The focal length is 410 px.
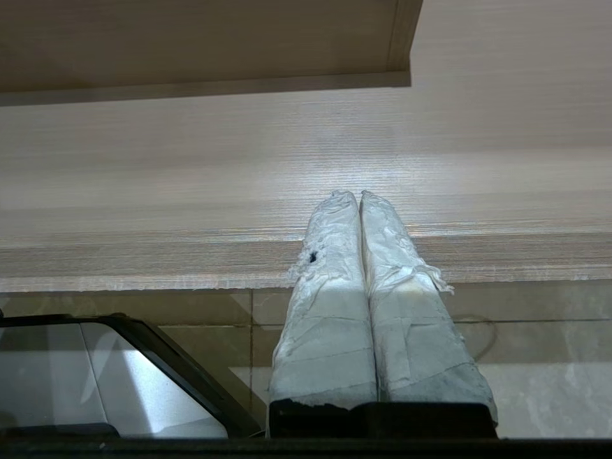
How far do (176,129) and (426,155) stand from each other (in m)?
0.208

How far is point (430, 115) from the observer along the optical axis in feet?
1.091

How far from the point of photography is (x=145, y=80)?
0.357 meters

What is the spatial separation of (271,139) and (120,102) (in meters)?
0.138

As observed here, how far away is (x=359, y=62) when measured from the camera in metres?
0.331

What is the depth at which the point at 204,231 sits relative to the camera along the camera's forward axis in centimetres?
33.4

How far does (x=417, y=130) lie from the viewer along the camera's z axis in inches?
13.06

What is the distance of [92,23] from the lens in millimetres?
289

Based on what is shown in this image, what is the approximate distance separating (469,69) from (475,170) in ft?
0.285

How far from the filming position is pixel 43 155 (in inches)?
14.18

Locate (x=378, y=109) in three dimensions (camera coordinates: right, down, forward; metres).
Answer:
(0.060, -0.099, 0.338)

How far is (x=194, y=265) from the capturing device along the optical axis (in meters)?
0.307

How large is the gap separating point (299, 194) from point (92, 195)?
17.3cm

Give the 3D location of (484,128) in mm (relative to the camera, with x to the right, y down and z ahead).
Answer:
(143, -81, 326)

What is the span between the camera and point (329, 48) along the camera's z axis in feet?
1.027

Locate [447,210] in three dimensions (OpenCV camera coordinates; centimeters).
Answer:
(11.1, -1.5, 31.8)

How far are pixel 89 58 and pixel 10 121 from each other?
0.106 m

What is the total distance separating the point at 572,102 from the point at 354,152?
180mm
